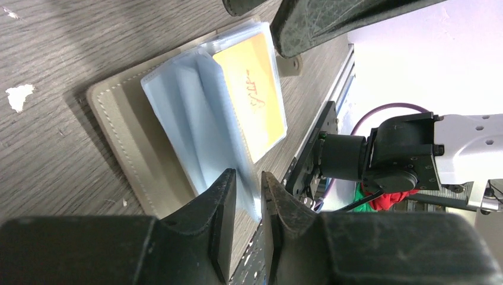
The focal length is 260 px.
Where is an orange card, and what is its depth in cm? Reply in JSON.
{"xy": [254, 95], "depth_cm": 19.4}
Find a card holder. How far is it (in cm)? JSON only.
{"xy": [115, 127], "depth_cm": 12.0}
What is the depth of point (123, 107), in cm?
12.2
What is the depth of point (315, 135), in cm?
35.9
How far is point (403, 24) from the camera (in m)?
0.490
